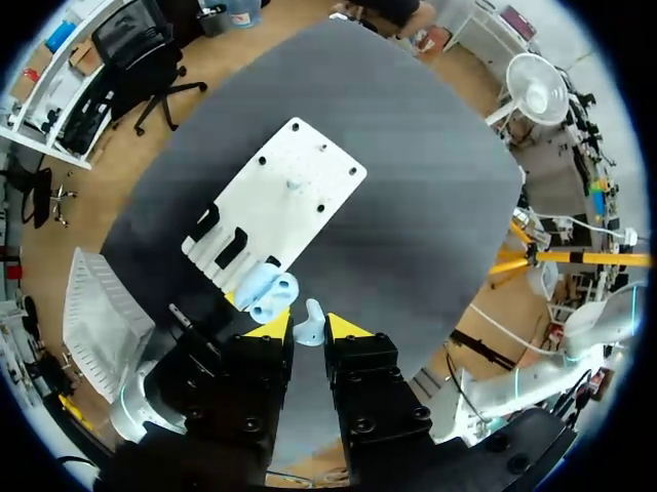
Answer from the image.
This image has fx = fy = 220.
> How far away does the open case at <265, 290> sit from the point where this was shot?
The depth is 173 mm.
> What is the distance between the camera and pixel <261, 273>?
Looks like 170 mm.
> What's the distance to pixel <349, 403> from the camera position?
Roughly 55 mm.
